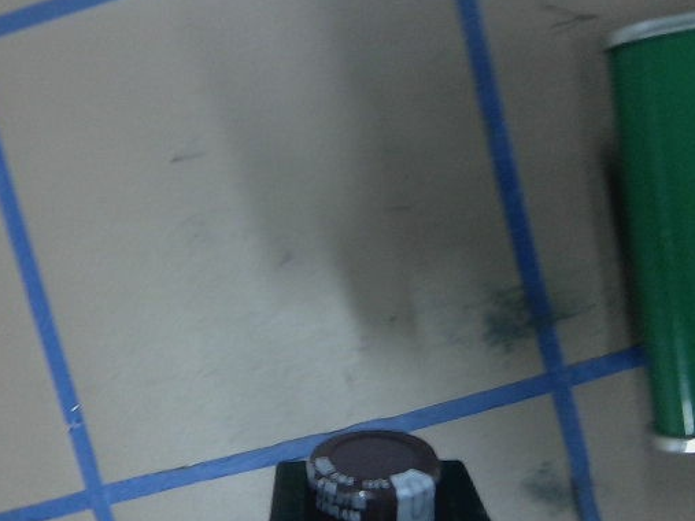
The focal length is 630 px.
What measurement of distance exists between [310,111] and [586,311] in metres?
0.17

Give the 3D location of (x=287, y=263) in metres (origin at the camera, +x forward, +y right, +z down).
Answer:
(0.317, -0.030, 0.002)

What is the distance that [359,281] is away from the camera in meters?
0.32

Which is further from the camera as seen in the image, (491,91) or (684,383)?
(491,91)

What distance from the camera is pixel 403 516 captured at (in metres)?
0.14

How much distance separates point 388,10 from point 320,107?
0.185 ft

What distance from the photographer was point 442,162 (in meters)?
0.31

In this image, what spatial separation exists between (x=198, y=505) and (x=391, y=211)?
0.18m

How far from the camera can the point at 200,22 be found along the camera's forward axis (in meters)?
0.31

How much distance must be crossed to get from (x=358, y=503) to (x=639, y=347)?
0.752 ft

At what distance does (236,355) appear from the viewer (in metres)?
0.32

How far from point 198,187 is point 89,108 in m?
0.07

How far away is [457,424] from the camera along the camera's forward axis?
12.70 inches

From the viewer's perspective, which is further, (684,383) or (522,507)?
(522,507)

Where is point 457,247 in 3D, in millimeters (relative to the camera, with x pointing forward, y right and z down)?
(315, 54, -6)

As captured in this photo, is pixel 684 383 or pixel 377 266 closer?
pixel 684 383

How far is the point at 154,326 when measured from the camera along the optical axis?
1.049 ft

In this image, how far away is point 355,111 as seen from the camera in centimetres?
31.2

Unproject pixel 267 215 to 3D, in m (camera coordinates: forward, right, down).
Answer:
(0.316, -0.040, -0.022)

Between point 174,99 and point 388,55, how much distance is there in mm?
107

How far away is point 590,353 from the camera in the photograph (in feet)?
1.04
